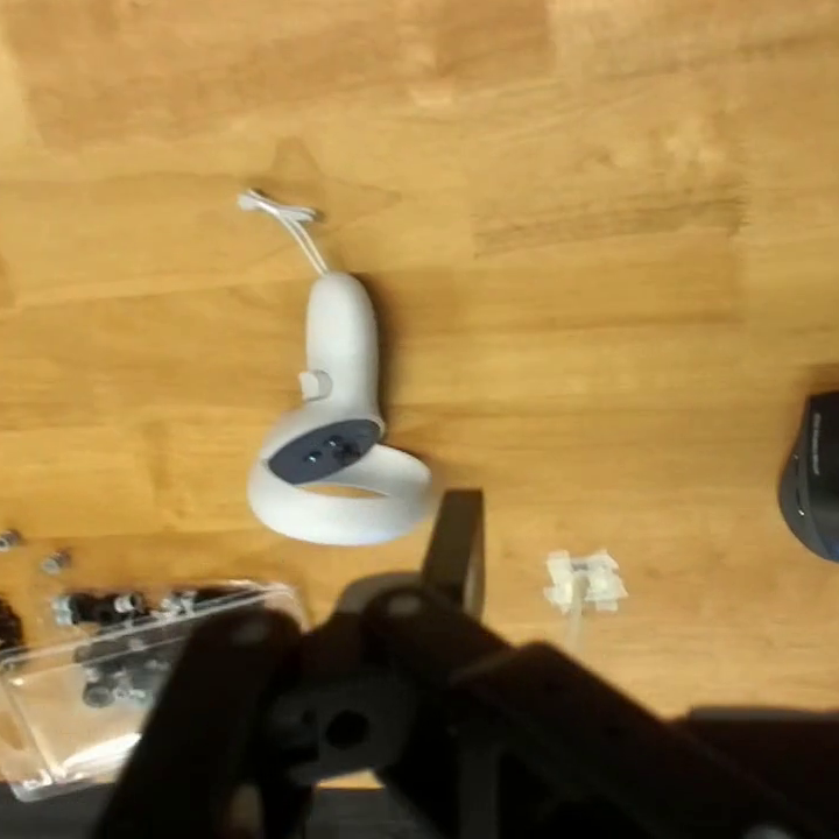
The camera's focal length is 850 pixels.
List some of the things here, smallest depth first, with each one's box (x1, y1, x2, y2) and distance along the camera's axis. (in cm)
black plastic part: [267, 420, 380, 485]; 45.8 cm
white VR controller: [238, 190, 431, 545]; 48.3 cm
black plastic part: [82, 682, 115, 708]; 57.0 cm

